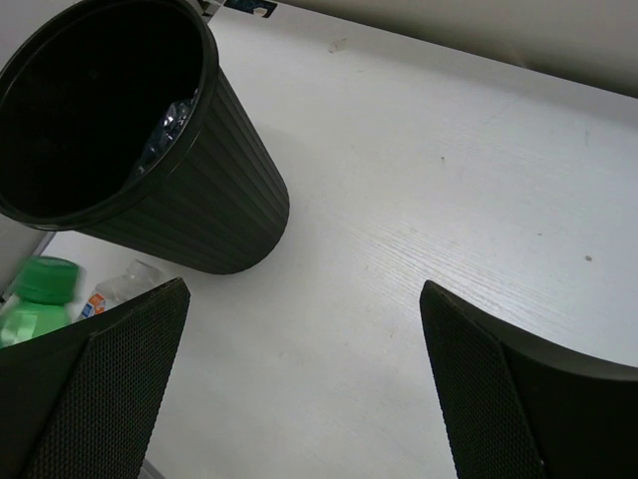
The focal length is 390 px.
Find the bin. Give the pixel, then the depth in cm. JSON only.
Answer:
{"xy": [224, 195], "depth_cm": 37.2}

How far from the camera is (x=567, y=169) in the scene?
1.535 ft

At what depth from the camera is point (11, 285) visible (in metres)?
0.684

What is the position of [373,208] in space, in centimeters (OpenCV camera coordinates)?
(7.1, -5.0, 51.8)

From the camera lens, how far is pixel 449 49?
22.13 inches

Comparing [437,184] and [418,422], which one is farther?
[437,184]

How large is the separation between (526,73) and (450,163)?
0.165 meters

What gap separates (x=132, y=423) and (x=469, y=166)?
19.25 inches

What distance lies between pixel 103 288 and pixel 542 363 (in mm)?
552

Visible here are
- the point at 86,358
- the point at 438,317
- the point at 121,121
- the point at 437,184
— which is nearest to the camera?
the point at 86,358

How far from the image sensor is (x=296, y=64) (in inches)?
24.71

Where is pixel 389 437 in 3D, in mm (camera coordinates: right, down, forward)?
(77, 212, 429)

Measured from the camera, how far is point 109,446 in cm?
9.5

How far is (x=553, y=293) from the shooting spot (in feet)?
1.411

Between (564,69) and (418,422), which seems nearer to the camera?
(418,422)

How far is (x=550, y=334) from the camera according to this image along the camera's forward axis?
16.49 inches

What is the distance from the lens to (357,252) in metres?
0.504

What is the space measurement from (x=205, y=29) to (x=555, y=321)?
44.7 cm

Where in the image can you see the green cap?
(42, 281)
